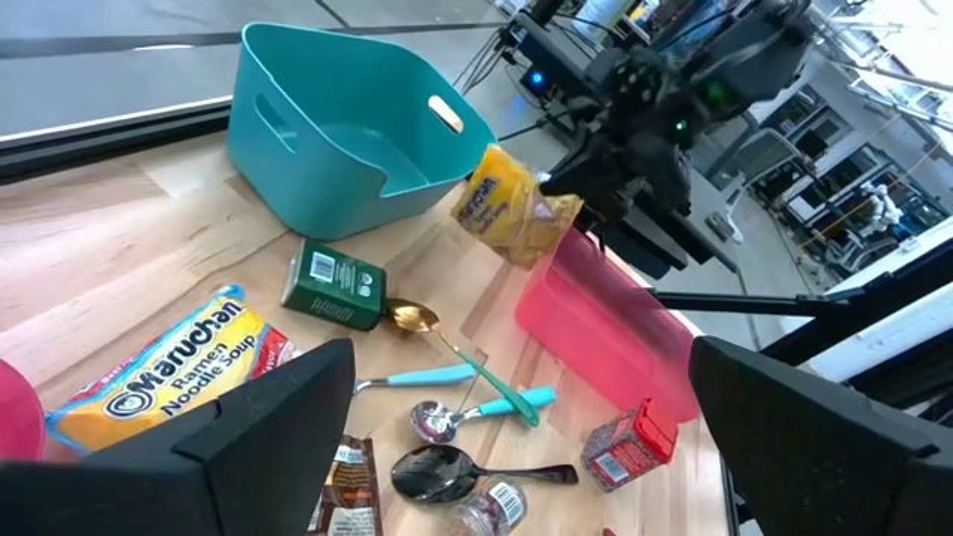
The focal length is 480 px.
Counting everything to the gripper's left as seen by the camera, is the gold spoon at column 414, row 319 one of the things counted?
yes
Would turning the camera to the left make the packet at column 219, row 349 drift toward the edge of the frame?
no
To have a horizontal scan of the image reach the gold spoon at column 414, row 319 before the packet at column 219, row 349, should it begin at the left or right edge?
right
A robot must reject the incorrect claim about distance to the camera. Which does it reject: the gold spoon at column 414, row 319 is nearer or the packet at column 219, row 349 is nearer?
the gold spoon is nearer
